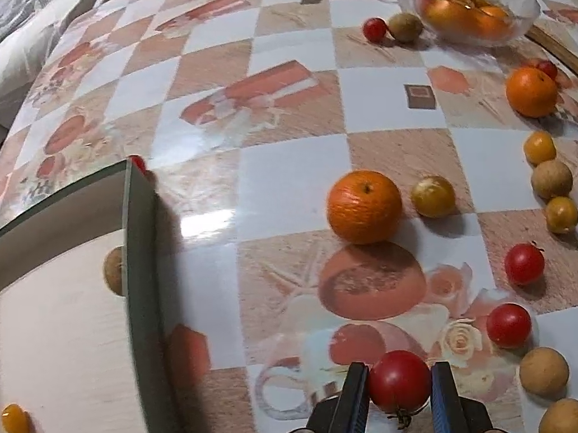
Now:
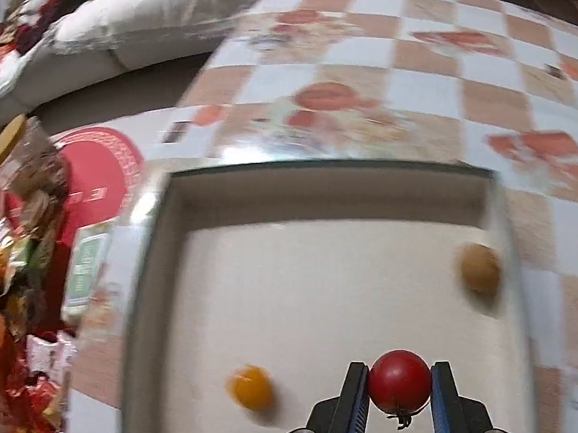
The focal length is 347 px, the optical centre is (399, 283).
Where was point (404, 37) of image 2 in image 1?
[147, 35]
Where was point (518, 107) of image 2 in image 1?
[239, 57]
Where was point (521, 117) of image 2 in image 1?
[238, 67]
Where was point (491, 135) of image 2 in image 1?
[190, 105]
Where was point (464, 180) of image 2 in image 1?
[113, 180]
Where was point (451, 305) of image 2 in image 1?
[118, 317]
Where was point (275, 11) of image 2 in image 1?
[59, 57]
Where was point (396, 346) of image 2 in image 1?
[84, 369]
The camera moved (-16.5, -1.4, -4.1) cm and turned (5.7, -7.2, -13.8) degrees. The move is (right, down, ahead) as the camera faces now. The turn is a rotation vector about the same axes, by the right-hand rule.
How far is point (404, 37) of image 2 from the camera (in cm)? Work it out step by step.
In image 1: (147, 35)
Lens distortion: too large to triangulate
Estimated depth ≈ 30.0 cm
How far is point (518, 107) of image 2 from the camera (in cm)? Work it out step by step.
In image 1: (239, 57)
Lens distortion: too large to triangulate
Estimated depth ≈ 27.3 cm
